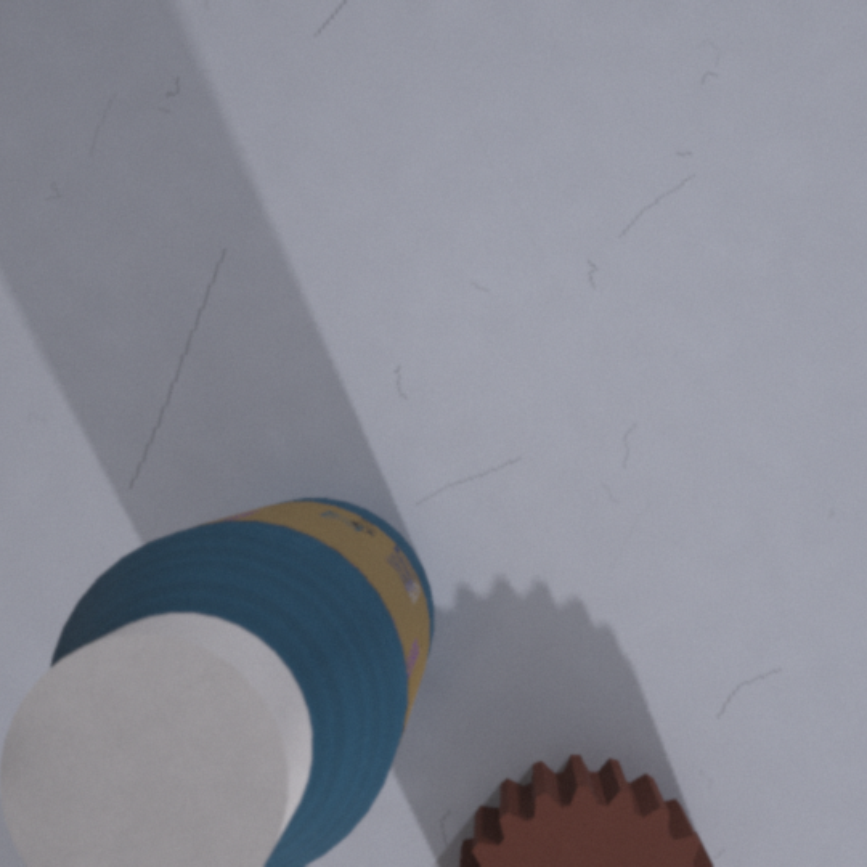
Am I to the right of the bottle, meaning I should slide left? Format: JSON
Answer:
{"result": true}
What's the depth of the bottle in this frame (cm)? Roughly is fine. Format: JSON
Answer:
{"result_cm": 11}
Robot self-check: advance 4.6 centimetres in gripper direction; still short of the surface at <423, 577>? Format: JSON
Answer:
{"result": true}
